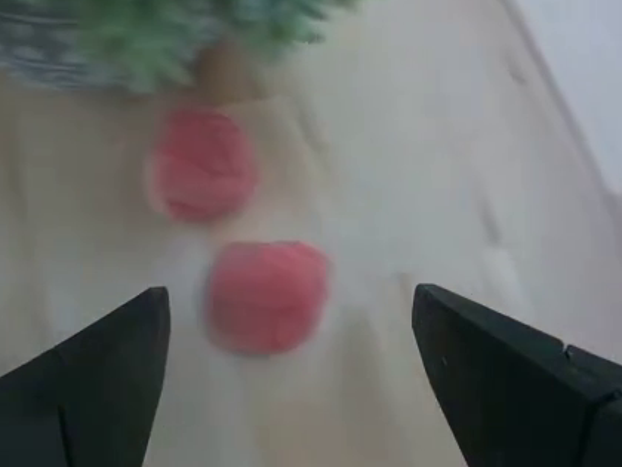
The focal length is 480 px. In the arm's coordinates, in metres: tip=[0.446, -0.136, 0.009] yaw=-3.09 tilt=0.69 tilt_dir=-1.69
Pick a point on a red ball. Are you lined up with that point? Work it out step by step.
Red ball: at (267, 294)
Going straight down, the gripper lands at: (278, 310)
Offset right in the picture ≈ -0.003 m
Offset up in the picture ≈ 0.003 m
Picture right, in the arm's axes = (cos(yaw), sin(yaw)) = (cos(-3.09), sin(-3.09)) = (-0.999, -0.052)
Picture up, in the arm's axes = (-sin(yaw), cos(yaw)) = (0.052, -0.999)
Move = offset right × picture right + offset up × picture up = -0.003 × (-0.999, -0.052) + 0.003 × (0.052, -0.999) = (0.003, -0.003) m
Goal = tip + move = (0.446, -0.136) + (0.003, -0.003) = (0.449, -0.139) m
Distance to move = √(0.003² + (-0.003)²) = 0.004 m
Lined up (within 0.02 m)? 0.004 < 0.02, so yes
